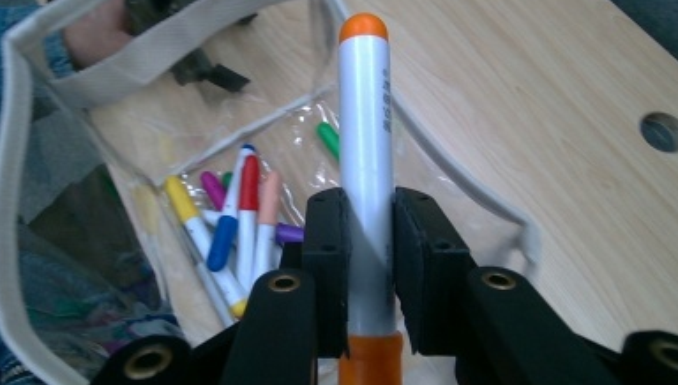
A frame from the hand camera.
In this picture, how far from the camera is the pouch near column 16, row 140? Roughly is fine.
Approx. 163 millimetres

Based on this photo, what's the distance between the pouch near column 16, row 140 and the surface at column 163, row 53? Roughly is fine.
Approx. 115 millimetres

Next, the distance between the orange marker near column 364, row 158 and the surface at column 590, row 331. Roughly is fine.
Approx. 333 millimetres

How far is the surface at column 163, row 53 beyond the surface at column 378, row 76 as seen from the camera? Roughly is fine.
Approx. 129 millimetres

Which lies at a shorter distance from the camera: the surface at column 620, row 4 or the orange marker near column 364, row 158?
The orange marker near column 364, row 158

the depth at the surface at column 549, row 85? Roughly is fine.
Approx. 424 millimetres

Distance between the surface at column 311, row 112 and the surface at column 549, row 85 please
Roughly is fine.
Approx. 265 millimetres

